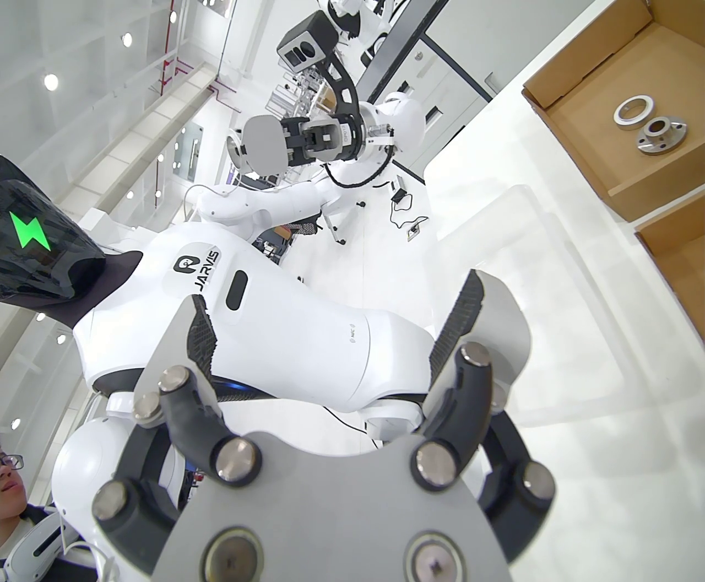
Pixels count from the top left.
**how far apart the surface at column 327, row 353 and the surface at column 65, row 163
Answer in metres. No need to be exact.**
5.71

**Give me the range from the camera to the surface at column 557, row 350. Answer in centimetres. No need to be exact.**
33

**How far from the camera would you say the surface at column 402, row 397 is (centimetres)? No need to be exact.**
52

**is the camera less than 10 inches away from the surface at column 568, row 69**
nope

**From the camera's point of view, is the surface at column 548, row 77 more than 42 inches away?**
nope

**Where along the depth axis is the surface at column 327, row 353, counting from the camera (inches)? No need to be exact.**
18

